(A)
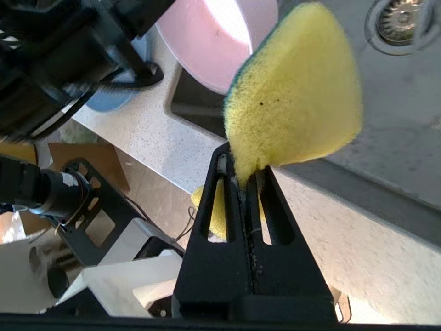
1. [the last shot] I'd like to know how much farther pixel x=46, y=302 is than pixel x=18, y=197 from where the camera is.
1124 mm
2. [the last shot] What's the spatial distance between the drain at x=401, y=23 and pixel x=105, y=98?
530 mm
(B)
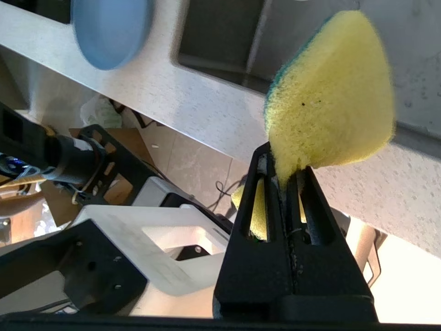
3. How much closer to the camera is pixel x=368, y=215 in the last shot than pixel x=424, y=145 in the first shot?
161 mm
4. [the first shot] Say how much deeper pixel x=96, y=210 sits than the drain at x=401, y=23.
86 mm
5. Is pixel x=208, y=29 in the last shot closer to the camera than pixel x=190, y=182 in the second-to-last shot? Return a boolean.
false
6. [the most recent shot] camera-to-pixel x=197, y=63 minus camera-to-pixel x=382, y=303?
-571 mm
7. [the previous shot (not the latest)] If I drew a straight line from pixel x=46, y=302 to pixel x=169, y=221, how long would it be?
815 mm
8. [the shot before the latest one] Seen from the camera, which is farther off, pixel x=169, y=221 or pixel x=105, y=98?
pixel x=169, y=221
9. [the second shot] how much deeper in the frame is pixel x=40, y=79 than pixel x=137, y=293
2223 mm
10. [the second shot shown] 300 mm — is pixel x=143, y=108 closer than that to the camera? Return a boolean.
false
